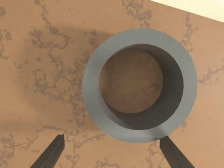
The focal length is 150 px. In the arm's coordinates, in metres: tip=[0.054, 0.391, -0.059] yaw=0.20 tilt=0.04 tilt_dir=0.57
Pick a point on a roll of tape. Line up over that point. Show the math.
Roll of tape: pixel (169, 98)
Spot straight below the gripper: (110, 125)
Error right in the picture: about 0.059 m
Error up in the picture: about 0.040 m
Picture right, in the arm's axes = (cos(yaw), sin(yaw)) = (cos(0.20), sin(0.20)) = (0.980, 0.199)
Picture up, in the arm's axes = (-sin(yaw), cos(yaw)) = (-0.199, 0.980)
Move = error right * picture right + error up * picture up = 0.059 * (0.980, 0.199) + 0.040 * (-0.199, 0.980) = (0.050, 0.051) m
Target = tip + move = (0.054, 0.391) + (0.050, 0.051) = (0.104, 0.442) m
Length of the move = sqrt(0.050^2 + 0.051^2) = 0.071 m
Lined up already (within 0.02 m)? 0.071 >= 0.02, so no
